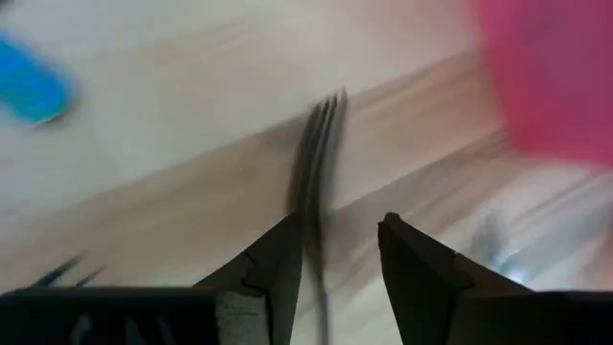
How much more forward travel do the fingers need to be level with the dark fork seen at (316, 144)?
0.02m or so.
Check whether the end effector's approach axis comes within 0.01m of the dark fork seen at (316, 144).
No
